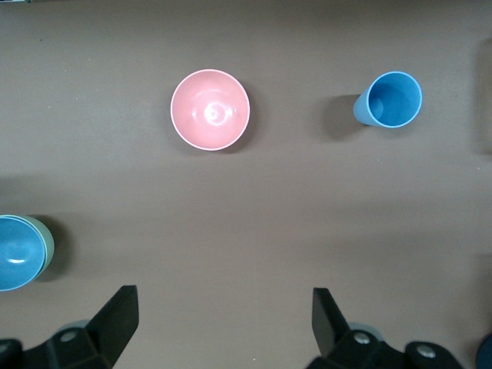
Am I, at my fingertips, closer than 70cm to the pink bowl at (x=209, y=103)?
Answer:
Yes.
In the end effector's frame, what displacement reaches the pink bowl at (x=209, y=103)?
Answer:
Left by 5.6cm, up by 16.5cm, forward by 40.1cm.
